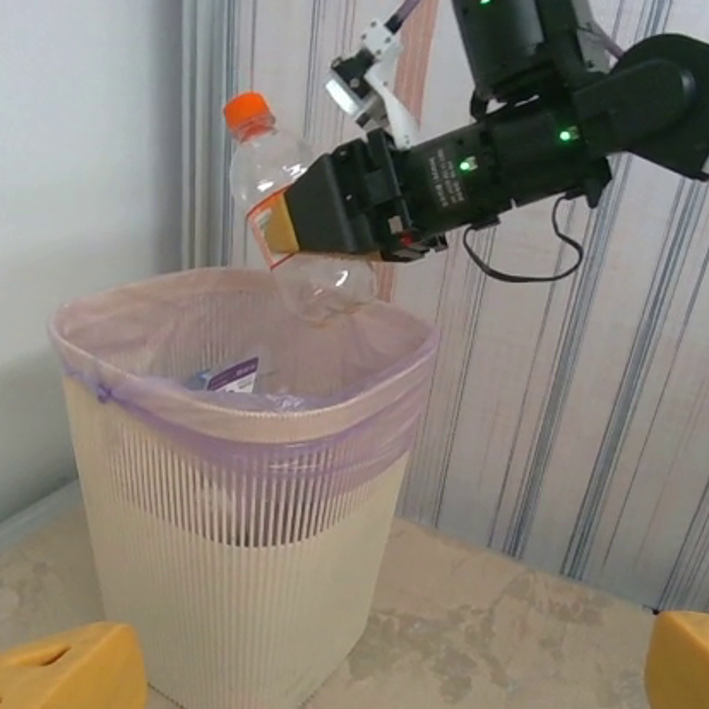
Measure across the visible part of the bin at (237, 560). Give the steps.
Real size ≈ 36.8 cm
Edge pixels: (153, 686), (263, 270)
Size in the image = √((263 - 153)² + (686 - 270)²) = 430 px
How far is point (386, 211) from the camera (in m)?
0.391
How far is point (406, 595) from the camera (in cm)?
69.3
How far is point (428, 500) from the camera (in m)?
0.871
